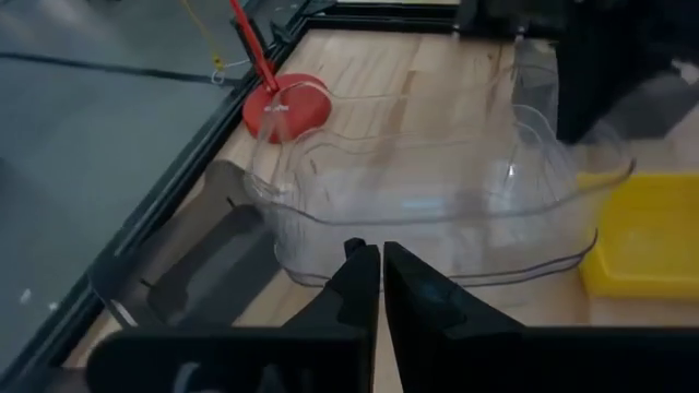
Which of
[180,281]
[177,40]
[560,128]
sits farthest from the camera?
[177,40]

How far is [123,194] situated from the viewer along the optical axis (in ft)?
6.541

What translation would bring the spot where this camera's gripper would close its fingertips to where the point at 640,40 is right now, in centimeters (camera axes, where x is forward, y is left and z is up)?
(13.2, -18.9, 12.9)

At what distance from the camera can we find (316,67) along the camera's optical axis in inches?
26.70

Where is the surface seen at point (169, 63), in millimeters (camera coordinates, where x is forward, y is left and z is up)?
(2651, 1378, 1027)

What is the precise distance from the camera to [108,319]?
41.2 centimetres

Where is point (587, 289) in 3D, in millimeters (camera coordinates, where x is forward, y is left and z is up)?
(366, -245, -94)

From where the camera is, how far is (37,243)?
188.2cm

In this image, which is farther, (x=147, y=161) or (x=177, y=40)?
(x=177, y=40)

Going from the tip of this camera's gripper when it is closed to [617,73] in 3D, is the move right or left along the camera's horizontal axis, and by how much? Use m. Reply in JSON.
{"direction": "right", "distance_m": 0.185}

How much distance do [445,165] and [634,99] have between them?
247mm

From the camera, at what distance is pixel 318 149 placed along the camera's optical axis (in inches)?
21.21

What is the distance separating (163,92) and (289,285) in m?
2.588

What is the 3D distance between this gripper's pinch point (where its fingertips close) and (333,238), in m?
0.340

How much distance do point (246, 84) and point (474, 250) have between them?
0.491m

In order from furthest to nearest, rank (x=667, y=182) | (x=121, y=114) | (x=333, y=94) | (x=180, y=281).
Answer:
1. (x=121, y=114)
2. (x=333, y=94)
3. (x=180, y=281)
4. (x=667, y=182)

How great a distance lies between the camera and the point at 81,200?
2025 mm

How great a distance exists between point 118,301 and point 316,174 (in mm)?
282

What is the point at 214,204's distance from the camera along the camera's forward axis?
48.6cm

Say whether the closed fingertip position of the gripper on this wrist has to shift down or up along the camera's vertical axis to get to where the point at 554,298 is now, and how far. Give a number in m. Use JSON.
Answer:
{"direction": "down", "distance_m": 0.085}

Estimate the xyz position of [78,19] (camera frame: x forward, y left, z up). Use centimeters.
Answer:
(334.4, 262.0, 172.7)

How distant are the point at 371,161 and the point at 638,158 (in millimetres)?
347

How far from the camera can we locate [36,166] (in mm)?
2248

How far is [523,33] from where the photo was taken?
2.039ft

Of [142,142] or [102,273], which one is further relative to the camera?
[142,142]

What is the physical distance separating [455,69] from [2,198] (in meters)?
2.767

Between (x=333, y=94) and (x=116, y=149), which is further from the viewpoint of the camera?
(x=116, y=149)
